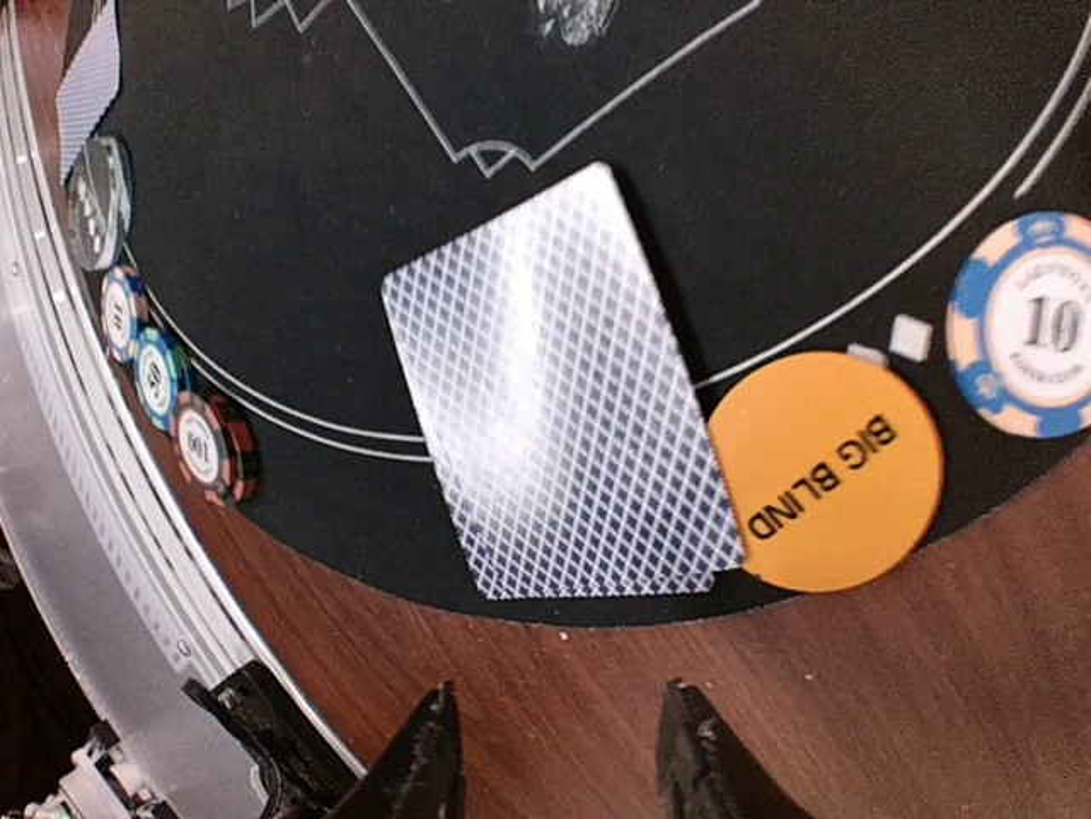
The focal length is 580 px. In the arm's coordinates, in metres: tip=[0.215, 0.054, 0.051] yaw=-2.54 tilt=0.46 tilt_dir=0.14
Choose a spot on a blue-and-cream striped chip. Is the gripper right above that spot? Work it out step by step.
Blue-and-cream striped chip: at (1040, 325)
Going straight down, the gripper lands at: (634, 602)
Error right in the picture ~ 0.079 m
Error up in the picture ~ 0.069 m
Picture right, in the arm's axes = (cos(yaw), sin(yaw)) = (cos(-2.54), sin(-2.54)) = (-0.824, -0.566)
Picture up, in the arm's axes = (-sin(yaw), cos(yaw)) = (0.566, -0.824)
Move = error right * picture right + error up * picture up = 0.079 * (-0.824, -0.566) + 0.069 * (0.566, -0.824) = (-0.026, -0.102) m
New position = tip + move = (0.215, 0.054) + (-0.026, -0.102) = (0.189, -0.048) m
Distance to move = sqrt((-0.026)**2 + (-0.102)**2) = 0.105 m
Lined up (within 0.02 m)? 0.105 >= 0.02, so no
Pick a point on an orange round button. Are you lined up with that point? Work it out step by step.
Orange round button: at (827, 470)
Going straight down, the gripper lands at: (634, 602)
Error right in the picture ~ 0.040 m
Error up in the picture ~ 0.038 m
Picture right, in the arm's axes = (cos(yaw), sin(yaw)) = (cos(-2.54), sin(-2.54)) = (-0.824, -0.566)
Picture up, in the arm's axes = (-sin(yaw), cos(yaw)) = (0.566, -0.824)
Move = error right * picture right + error up * picture up = 0.040 * (-0.824, -0.566) + 0.038 * (0.566, -0.824) = (-0.011, -0.054) m
New position = tip + move = (0.215, 0.054) + (-0.011, -0.054) = (0.204, 0.000) m
Distance to move = sqrt((-0.011)**2 + (-0.054)**2) = 0.055 m
Lined up (within 0.02 m)? 0.055 >= 0.02, so no
